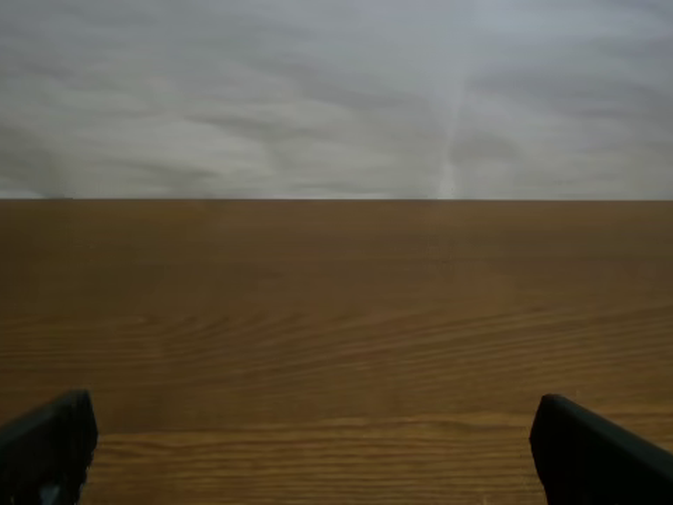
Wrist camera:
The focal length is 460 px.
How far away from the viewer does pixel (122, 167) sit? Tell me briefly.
Close to 0.589 m.

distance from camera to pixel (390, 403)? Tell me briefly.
Somewhere near 0.332 m.

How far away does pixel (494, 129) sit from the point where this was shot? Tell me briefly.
About 0.640 m from the camera.

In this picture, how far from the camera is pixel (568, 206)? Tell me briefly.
Around 0.689 m.

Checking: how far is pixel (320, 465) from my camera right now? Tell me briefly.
It's about 0.283 m away.

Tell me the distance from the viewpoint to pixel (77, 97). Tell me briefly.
The depth is 0.538 m.

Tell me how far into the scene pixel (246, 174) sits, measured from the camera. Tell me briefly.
Roughly 0.621 m from the viewpoint.

